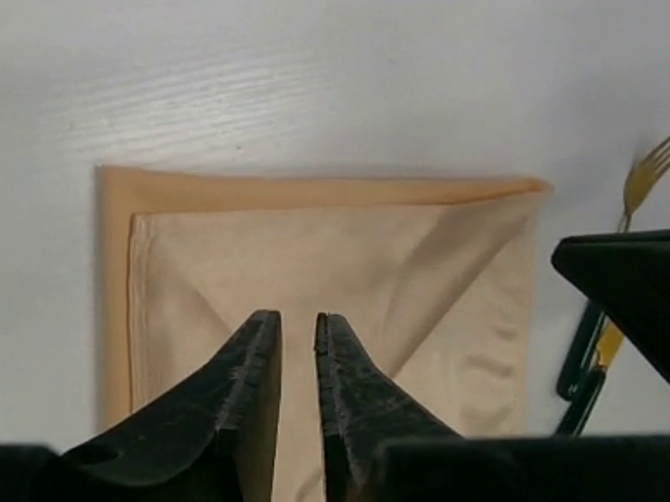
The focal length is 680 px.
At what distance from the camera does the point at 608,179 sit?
445mm

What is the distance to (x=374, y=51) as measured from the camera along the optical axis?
0.337m

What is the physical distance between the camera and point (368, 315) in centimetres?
35.2

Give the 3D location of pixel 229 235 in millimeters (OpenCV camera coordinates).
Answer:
(-47, -7, 306)

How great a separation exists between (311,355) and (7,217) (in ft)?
0.499

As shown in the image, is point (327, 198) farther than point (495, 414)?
No

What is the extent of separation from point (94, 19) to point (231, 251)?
0.111 meters

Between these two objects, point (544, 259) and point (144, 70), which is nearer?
point (144, 70)

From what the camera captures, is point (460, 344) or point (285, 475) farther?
point (460, 344)

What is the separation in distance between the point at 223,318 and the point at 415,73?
160 mm

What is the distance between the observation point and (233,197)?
0.305m

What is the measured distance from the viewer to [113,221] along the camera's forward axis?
0.910ft

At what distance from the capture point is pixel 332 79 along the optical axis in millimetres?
326

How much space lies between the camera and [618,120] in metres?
0.443

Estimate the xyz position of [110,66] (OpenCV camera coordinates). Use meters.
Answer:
(-0.090, -0.074, 0.270)

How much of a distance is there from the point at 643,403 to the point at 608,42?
0.254m

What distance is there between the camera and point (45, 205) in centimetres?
26.3

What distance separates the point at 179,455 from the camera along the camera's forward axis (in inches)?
2.84

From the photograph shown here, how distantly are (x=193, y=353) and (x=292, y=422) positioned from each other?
65 millimetres

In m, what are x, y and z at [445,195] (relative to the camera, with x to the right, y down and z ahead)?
(0.060, -0.030, 0.371)

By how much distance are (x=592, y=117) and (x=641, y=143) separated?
0.054 m

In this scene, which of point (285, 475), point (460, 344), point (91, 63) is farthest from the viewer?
point (460, 344)

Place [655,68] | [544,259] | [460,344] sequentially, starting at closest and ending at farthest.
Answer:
[460,344], [544,259], [655,68]
